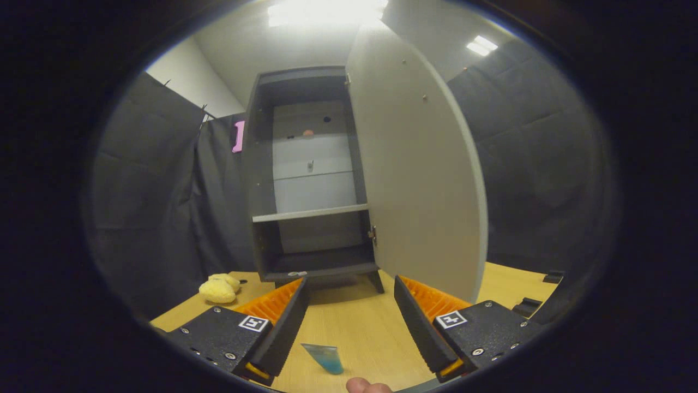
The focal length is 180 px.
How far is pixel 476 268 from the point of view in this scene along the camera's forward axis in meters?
0.144

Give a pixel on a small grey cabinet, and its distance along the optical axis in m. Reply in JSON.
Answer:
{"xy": [305, 180], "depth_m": 0.730}

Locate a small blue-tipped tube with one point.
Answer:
(325, 357)

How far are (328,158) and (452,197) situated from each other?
0.653 m

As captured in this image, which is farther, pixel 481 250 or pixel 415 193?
pixel 415 193

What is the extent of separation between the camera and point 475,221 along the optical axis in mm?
150

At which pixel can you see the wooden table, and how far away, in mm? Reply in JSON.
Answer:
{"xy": [354, 322], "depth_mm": 352}

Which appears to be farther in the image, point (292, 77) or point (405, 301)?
point (292, 77)

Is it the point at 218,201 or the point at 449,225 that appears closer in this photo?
the point at 449,225

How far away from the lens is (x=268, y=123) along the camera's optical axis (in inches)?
24.95

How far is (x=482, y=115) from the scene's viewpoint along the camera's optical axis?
27.63 inches

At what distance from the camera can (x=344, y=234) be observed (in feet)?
2.349

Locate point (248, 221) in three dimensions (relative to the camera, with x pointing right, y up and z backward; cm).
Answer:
(-27.8, -5.4, -41.3)

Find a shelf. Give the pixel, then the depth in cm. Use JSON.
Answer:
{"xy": [310, 213], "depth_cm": 45.5}

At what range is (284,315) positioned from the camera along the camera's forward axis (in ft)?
0.278

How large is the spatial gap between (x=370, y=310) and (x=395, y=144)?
466 millimetres

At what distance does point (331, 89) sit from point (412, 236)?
0.774 m

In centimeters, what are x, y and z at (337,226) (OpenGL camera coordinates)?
(-6.4, -10.5, -71.4)

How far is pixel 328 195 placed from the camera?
0.743 meters

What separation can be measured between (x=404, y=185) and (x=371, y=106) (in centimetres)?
24.4

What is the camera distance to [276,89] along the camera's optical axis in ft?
1.783
